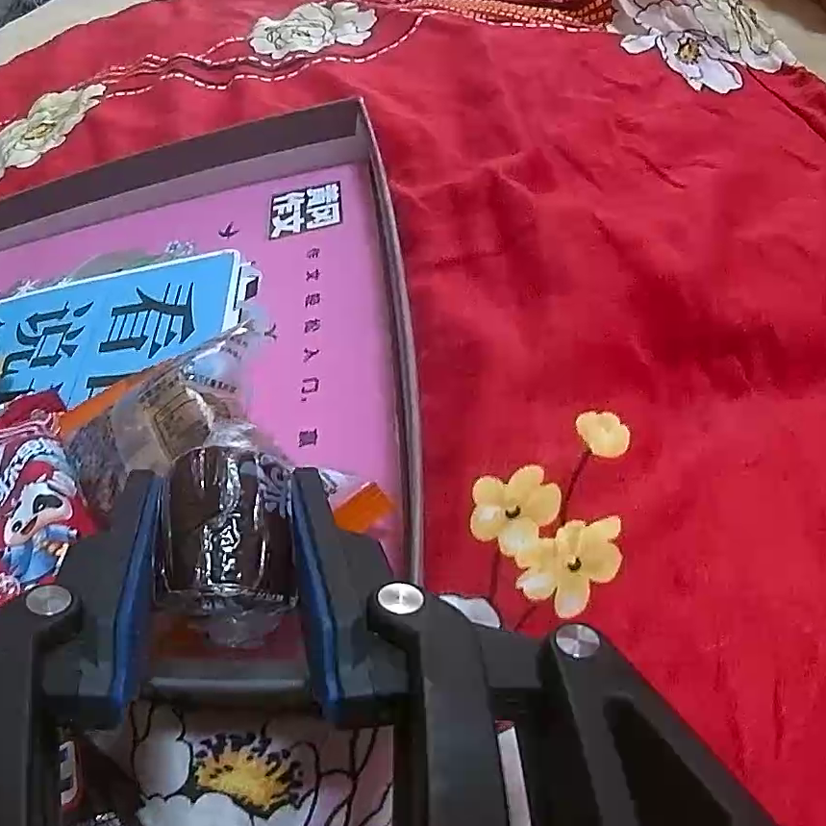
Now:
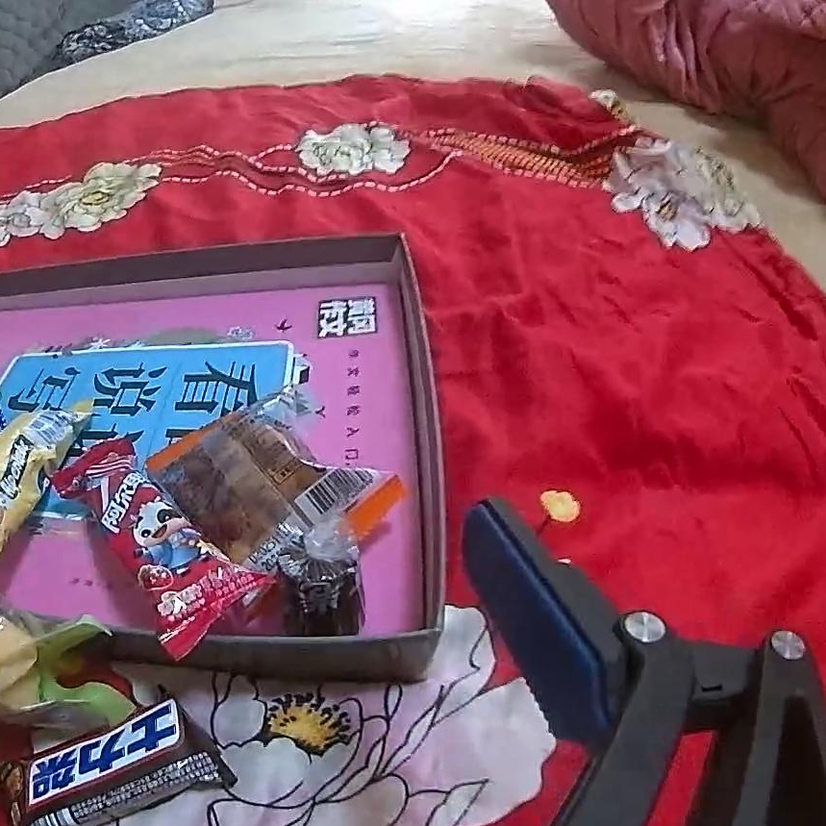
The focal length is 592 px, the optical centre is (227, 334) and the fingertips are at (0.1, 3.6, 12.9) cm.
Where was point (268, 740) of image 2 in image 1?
[196, 796]
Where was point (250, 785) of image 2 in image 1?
out of view
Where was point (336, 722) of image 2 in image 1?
[285, 774]
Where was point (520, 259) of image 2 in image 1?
[516, 112]
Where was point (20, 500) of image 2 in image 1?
out of view
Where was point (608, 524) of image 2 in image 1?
[670, 453]
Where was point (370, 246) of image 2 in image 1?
[327, 121]
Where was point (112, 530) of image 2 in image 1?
out of view
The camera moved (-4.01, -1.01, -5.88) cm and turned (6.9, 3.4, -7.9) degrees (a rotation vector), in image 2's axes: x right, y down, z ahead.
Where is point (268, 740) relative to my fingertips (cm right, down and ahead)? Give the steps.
Same point in image 1: (196, 796)
Lens distortion: too large to triangulate
Depth ≈ 15.0 cm
Right of the camera ≈ 1.3 cm
Down from the camera ≈ 12.5 cm
From the fingertips = (right, down, depth) - fingertips = (1.3, 12.5, 15.0) - (0.1, 3.6, 12.9) = (1.2, 8.9, 2.1) cm
Would closing now pinch that exact spot? no
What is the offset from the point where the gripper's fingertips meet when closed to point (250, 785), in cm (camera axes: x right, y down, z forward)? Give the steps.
Same point in image 1: out of view, so can't triangulate
Depth ≈ 13.9 cm
Right of the camera ≈ 0.7 cm
Down from the camera ≈ 13.5 cm
From the fingertips = (right, down, depth) - fingertips = (0.7, 13.5, 13.9) - (0.1, 3.6, 12.9) = (0.6, 9.9, 1.0) cm
Would closing now pinch that exact spot? no
